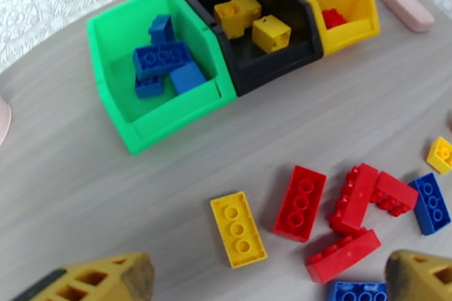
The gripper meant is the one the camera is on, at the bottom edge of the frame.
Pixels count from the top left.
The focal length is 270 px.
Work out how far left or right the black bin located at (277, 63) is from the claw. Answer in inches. About 0.5 in to the right, I think.
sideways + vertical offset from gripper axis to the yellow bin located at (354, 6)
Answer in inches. Go 5.3 in to the right and 4.2 in up.
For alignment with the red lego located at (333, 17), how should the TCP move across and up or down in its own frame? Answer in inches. The alignment correction needed for the red lego located at (333, 17) in the end effector's frame is 4.0 in to the right and 3.3 in up.
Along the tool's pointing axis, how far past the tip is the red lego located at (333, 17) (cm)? Roughly 34.2 cm ahead of the tips.
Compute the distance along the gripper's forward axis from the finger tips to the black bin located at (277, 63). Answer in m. 0.229 m along the approach axis.
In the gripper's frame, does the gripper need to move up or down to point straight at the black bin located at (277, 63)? For pointing at the black bin located at (277, 63), the required vertical shift in the gripper's own frame is up.
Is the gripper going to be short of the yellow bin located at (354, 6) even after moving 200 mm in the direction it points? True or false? true
